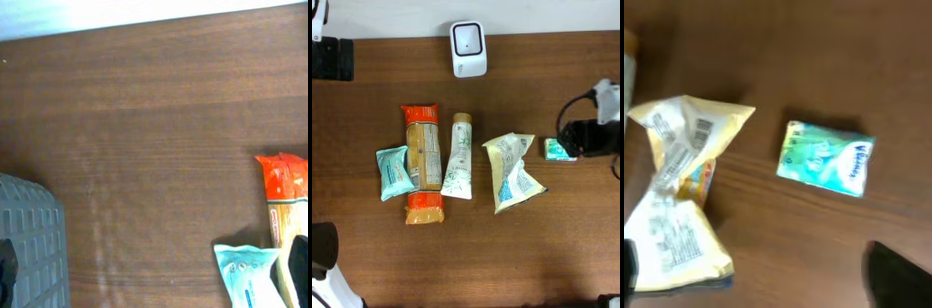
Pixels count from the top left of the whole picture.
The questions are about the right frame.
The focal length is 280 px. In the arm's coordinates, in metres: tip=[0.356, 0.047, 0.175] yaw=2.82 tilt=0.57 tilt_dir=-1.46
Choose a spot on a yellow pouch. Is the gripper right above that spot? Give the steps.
Yellow pouch: at (679, 205)
Spot straight below the gripper: (798, 203)
Gap right in the picture ≈ -0.089 m
Gap up in the picture ≈ 0.003 m
Picture right, in the arm's axes = (cos(yaw), sin(yaw)) = (cos(2.82), sin(2.82)) = (-0.949, 0.316)
Picture up, in the arm's axes = (-sin(yaw), cos(yaw)) = (-0.316, -0.949)
Move = gap right · picture right + gap up · picture up = -0.089 · (-0.949, 0.316) + 0.003 · (-0.316, -0.949) = (0.084, -0.031) m
Target = tip + move = (0.356, 0.047) + (0.084, -0.031) = (0.440, 0.016) m
Length of the move = √(0.084² + (-0.031)²) = 0.090 m
Lined up (within 0.02 m)? 0.090 ≥ 0.02, so no
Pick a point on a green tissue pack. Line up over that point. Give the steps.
Green tissue pack: at (826, 158)
Spot straight below the gripper: (798, 203)
Gap right in the picture ≈ 0.026 m
Gap up in the picture ≈ 0.042 m
Picture right, in the arm's axes = (cos(yaw), sin(yaw)) = (cos(2.82), sin(2.82)) = (-0.949, 0.316)
Picture up, in the arm's axes = (-sin(yaw), cos(yaw)) = (-0.316, -0.949)
Move = gap right · picture right + gap up · picture up = 0.026 · (-0.949, 0.316) + 0.042 · (-0.316, -0.949) = (-0.038, -0.032) m
Target = tip + move = (0.356, 0.047) + (-0.038, -0.032) = (0.318, 0.015) m
Length of the move = √((-0.038)² + (-0.032)²) = 0.050 m
Already lined up (within 0.02 m)? 0.050 ≥ 0.02, so no
